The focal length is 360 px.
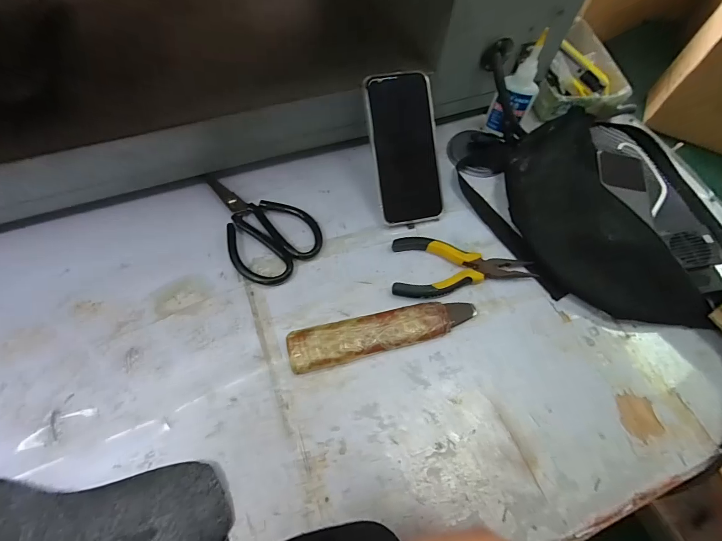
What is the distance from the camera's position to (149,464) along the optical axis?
0.983 feet

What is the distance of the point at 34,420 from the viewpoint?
310 millimetres

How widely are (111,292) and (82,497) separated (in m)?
0.18

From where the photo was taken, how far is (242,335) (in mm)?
355

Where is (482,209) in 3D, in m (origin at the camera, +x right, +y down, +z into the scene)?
(0.149, -0.076, 0.439)

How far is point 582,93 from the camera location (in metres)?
0.52

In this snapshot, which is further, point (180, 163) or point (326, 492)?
point (180, 163)

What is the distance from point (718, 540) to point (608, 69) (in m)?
1.10

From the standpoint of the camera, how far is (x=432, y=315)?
0.36 m

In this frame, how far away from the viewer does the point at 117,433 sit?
1.011ft

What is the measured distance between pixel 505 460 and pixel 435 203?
27.1 cm

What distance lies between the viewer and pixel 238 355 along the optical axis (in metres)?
0.35

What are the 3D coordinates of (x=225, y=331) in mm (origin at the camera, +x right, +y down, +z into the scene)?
(-136, 61, 357)

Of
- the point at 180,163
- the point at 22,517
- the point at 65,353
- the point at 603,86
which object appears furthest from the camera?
the point at 603,86

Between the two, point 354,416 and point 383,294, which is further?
point 383,294

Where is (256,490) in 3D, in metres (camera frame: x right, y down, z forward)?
(-0.086, 0.182, 0.295)

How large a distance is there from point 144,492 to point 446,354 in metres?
0.28

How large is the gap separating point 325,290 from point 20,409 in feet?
0.95

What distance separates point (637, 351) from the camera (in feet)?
1.19

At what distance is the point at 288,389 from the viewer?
0.33 metres

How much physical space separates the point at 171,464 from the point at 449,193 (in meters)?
0.40

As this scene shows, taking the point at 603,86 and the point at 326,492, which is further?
the point at 603,86

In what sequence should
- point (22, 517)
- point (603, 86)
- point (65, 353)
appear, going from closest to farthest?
point (22, 517) → point (65, 353) → point (603, 86)
